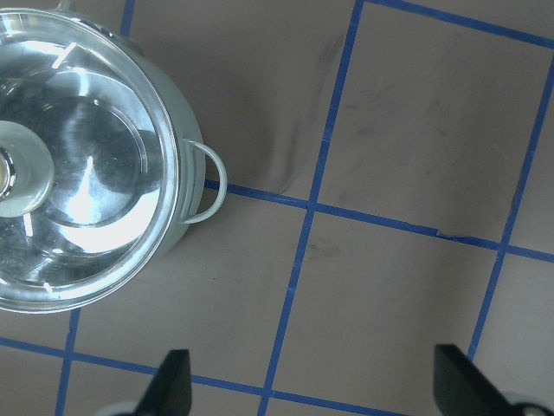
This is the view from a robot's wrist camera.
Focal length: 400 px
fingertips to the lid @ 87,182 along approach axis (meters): 0.229
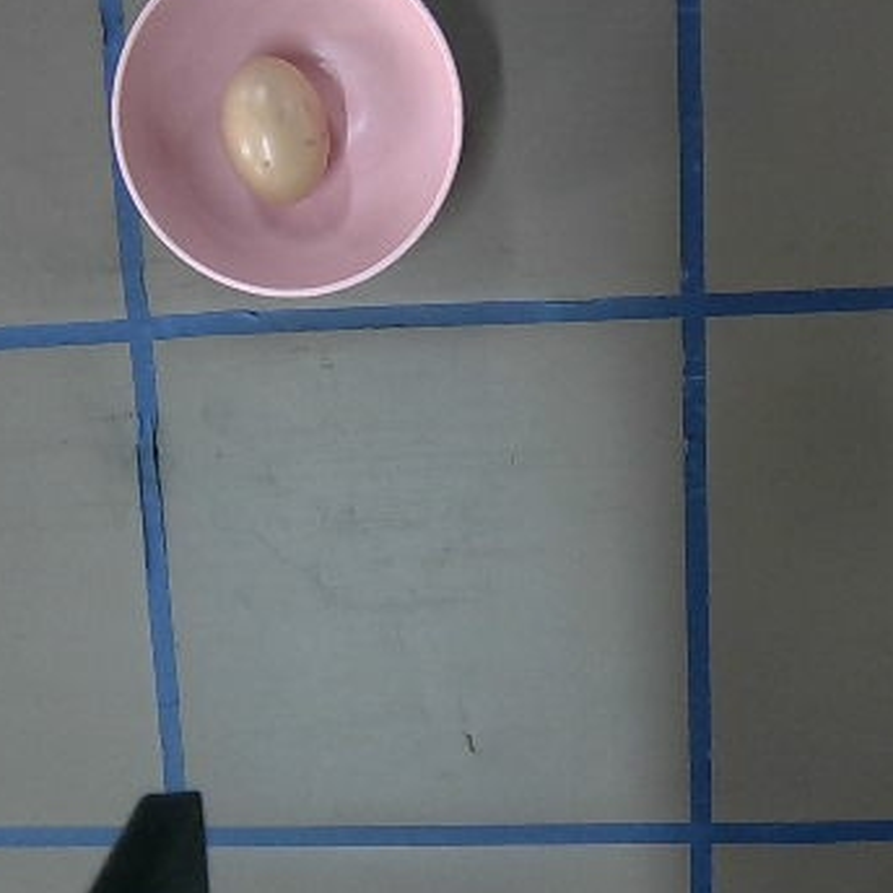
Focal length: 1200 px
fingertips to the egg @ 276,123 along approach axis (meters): 0.327
